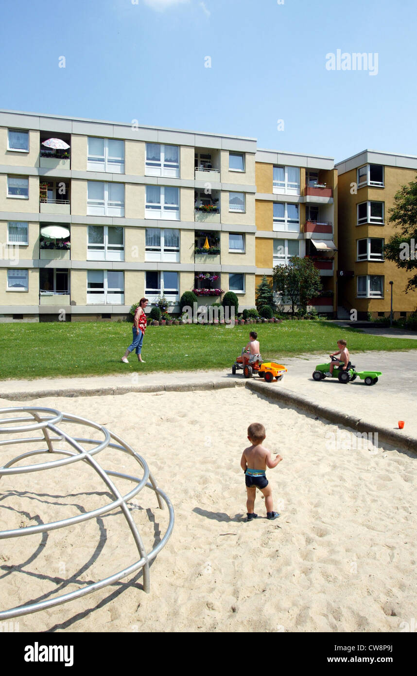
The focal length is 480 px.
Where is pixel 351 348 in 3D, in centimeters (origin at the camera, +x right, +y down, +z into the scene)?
(595, 44, 2008)

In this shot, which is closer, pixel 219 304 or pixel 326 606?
pixel 326 606

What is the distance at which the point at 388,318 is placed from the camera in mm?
36812

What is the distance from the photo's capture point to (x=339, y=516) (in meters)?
4.83

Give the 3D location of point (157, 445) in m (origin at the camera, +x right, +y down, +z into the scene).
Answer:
(-0.74, 1.56, 6.97)

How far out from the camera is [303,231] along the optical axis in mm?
40188

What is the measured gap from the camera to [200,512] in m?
5.04

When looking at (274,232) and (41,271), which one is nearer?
(41,271)

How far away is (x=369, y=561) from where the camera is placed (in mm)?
3988

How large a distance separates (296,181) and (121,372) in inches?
1254

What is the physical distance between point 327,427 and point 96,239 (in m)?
28.6

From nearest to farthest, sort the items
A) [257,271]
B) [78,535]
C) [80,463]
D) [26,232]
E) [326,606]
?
1. [326,606]
2. [78,535]
3. [80,463]
4. [26,232]
5. [257,271]

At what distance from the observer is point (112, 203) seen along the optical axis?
33750 mm

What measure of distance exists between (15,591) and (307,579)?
2.29 meters

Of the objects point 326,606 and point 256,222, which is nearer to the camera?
point 326,606

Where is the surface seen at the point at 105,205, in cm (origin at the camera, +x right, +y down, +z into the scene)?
(-716, -922, 3353)

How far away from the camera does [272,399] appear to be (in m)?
10.3

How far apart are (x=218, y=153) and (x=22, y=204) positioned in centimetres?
1491

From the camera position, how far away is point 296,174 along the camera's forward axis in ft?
132

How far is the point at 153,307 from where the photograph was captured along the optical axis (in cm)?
3303

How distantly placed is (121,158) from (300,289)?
52.0 feet

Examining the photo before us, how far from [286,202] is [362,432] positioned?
114 feet

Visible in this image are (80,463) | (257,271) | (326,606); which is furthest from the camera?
(257,271)
